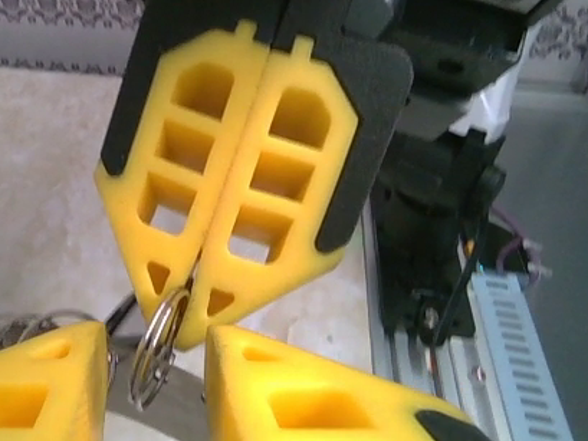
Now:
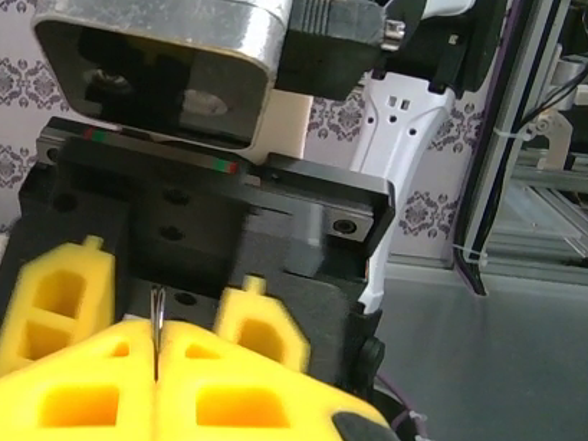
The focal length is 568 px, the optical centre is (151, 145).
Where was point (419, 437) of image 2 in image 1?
[531, 265]
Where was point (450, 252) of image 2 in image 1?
[585, 74]
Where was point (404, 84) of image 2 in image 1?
out of view
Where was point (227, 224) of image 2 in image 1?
moved
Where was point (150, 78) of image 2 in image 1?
moved
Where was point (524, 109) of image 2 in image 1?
out of view
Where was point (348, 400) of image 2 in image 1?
on the gripper
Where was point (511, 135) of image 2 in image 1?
out of view
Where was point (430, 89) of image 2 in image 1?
out of view
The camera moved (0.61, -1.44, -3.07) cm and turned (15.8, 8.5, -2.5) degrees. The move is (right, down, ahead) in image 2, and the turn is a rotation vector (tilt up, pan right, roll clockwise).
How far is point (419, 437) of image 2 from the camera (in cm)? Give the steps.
Same point in image 1: (531, 265)
Lens distortion: too large to triangulate
Estimated depth ~ 51.9 cm
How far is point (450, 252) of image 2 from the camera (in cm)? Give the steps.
Same point in image 1: (585, 74)
Lens distortion: too large to triangulate
Estimated depth ~ 78.7 cm
